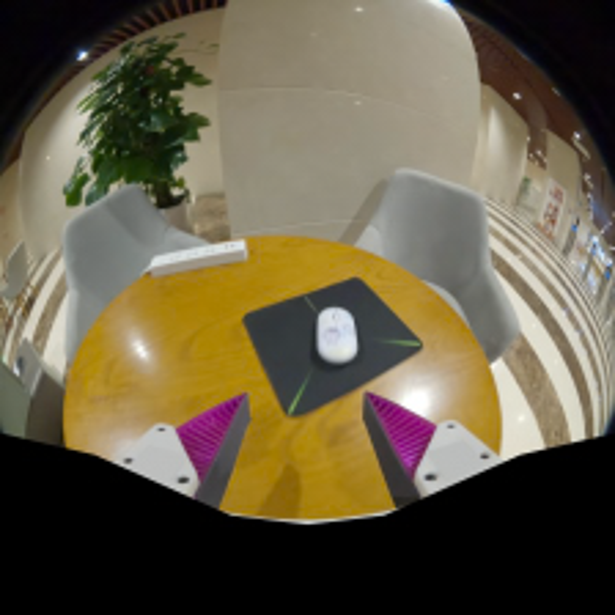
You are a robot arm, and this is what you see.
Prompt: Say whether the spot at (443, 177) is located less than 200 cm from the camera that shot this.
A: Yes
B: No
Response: A

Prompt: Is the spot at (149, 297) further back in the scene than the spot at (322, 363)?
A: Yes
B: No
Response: A

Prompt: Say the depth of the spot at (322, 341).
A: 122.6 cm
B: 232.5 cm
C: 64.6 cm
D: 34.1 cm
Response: D

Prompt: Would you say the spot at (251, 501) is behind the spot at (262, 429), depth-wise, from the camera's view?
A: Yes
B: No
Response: B

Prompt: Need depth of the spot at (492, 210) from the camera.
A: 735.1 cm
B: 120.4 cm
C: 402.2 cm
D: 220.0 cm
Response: C

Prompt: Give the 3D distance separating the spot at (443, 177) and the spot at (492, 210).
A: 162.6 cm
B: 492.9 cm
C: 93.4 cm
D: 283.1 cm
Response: B

